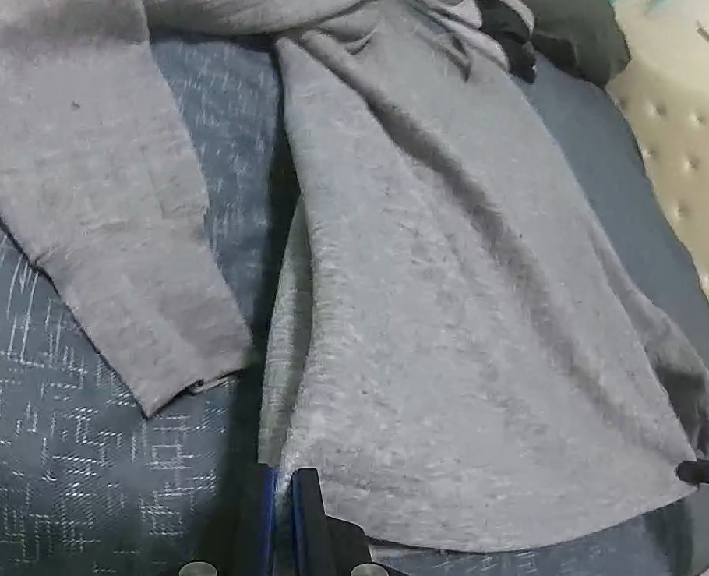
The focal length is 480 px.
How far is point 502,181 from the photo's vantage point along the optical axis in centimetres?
41.8

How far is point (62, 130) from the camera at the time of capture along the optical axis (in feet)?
0.57

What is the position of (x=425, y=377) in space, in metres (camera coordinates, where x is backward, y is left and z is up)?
(-0.231, -0.035, -0.043)

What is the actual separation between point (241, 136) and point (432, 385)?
0.17m

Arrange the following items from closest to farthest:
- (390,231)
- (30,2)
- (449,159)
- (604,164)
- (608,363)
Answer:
(30,2) < (390,231) < (449,159) < (608,363) < (604,164)

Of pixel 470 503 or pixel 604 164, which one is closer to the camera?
pixel 470 503

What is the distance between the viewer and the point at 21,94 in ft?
0.53

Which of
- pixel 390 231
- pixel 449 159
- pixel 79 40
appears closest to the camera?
pixel 79 40

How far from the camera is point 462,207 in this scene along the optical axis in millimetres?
337

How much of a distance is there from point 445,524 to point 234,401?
11.6cm

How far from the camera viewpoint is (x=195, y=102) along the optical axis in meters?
0.24

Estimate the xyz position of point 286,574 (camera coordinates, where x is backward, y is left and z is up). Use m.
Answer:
(-0.115, 0.017, -0.079)

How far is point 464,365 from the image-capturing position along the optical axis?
25.8 cm

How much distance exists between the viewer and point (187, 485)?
0.500 feet

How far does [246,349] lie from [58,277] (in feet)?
0.26

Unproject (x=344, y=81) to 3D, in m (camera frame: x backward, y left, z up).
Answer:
(-0.325, 0.003, 0.150)

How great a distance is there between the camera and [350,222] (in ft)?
0.79

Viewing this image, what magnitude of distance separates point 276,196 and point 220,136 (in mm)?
45

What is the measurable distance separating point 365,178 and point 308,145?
0.04m

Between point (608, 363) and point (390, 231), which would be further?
point (608, 363)

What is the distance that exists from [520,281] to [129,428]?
280mm

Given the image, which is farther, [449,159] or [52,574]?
[449,159]

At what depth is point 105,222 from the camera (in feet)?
0.57
